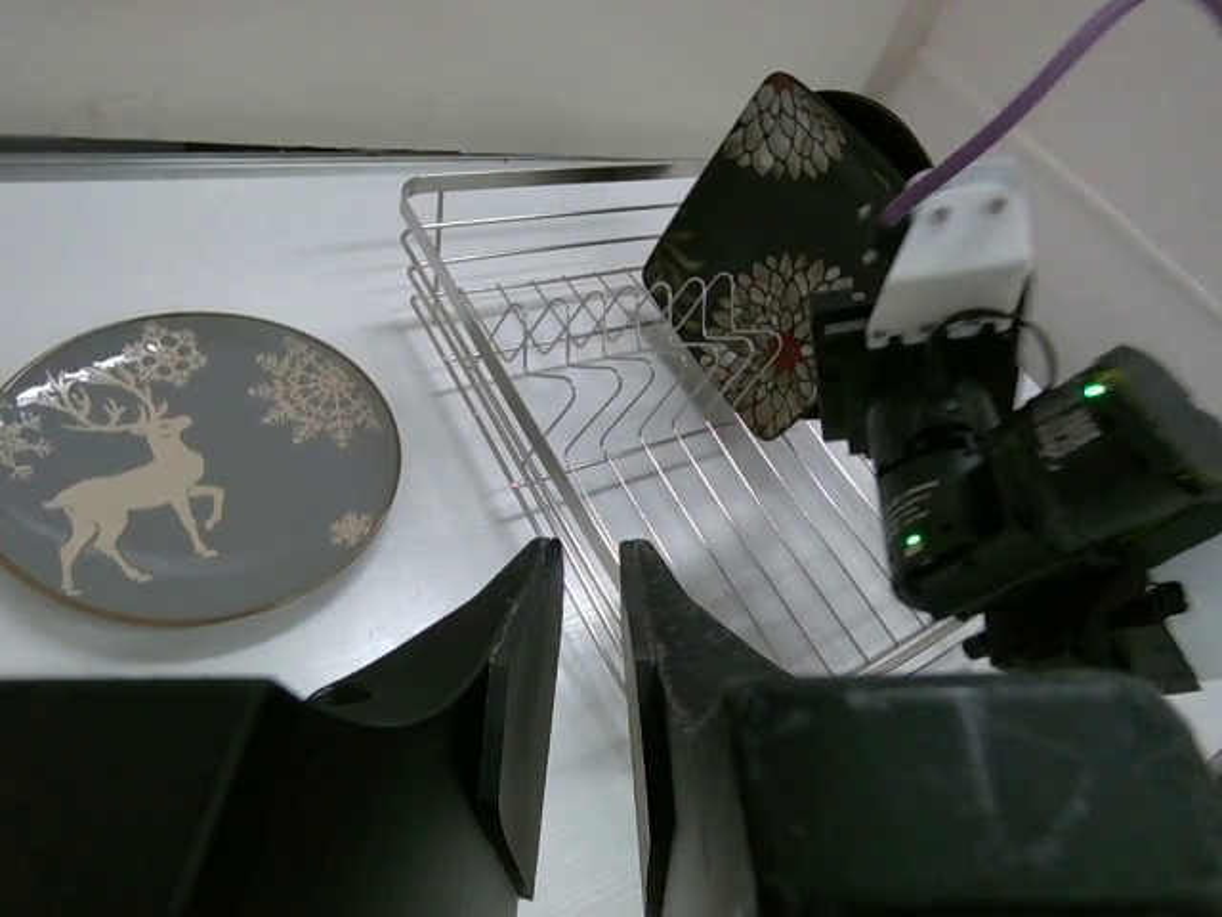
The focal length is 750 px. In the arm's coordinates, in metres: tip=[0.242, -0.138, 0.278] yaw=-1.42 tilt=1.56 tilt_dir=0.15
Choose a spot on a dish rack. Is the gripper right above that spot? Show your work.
Dish rack: pixel (575, 383)
Where the gripper would land: (429, 843)
Offset right in the image ≈ 0.060 m
Offset up in the image ≈ 0.321 m
Image right, in the arm's axes = (cos(yaw), sin(yaw)) = (cos(-1.42), sin(-1.42)) = (0.150, -0.989)
Image up, in the arm's axes = (-sin(yaw), cos(yaw)) = (0.989, 0.150)
Move = offset right * image right + offset up * image up = 0.060 * (0.150, -0.989) + 0.321 * (0.989, 0.150) = (0.326, -0.011) m
Goal = tip + move = (0.242, -0.138) + (0.326, -0.011) = (0.568, -0.149) m
Distance to move = sqrt(0.326^2 + (-0.011)^2) = 0.326 m
Lined up (within 0.02 m)? 0.326 >= 0.02, so no
